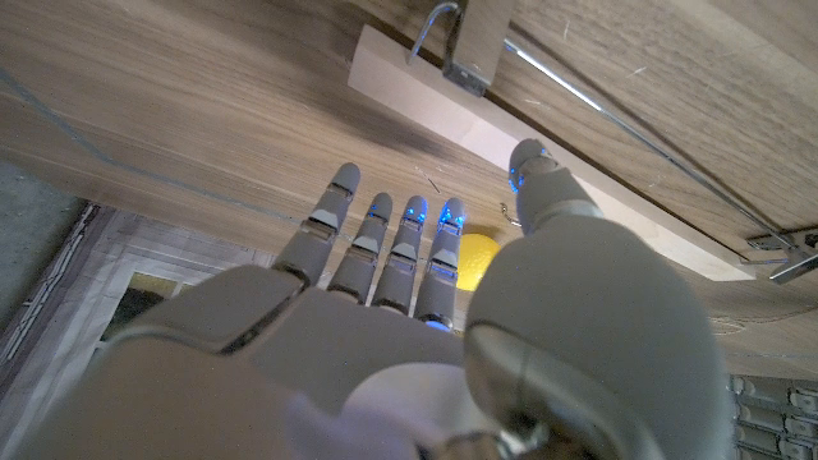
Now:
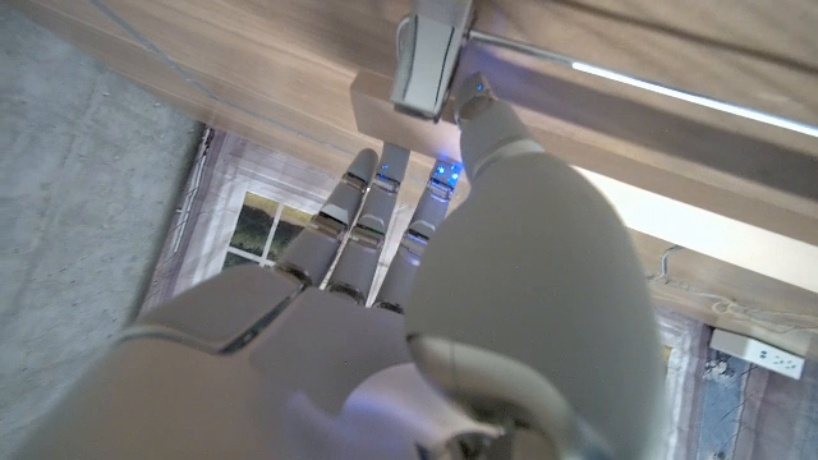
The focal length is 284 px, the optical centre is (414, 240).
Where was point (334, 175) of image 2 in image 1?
[248, 246]
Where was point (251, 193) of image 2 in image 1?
[140, 274]
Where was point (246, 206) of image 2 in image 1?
[131, 289]
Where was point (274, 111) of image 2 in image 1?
[178, 168]
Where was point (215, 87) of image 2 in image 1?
[109, 145]
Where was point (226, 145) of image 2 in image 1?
[114, 222]
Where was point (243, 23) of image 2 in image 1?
[150, 66]
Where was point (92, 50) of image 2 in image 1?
out of view
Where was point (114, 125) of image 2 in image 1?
out of view
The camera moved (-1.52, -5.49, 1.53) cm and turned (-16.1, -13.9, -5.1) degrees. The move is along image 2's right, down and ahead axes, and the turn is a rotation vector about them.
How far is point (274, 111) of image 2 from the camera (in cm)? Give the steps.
In image 1: (178, 168)
Lens distortion: small, but non-square pixels can throw off triangulation
Depth ≈ 33.3 cm
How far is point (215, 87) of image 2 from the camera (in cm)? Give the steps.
In image 1: (109, 145)
Lens distortion: small, but non-square pixels can throw off triangulation
Depth ≈ 33.1 cm
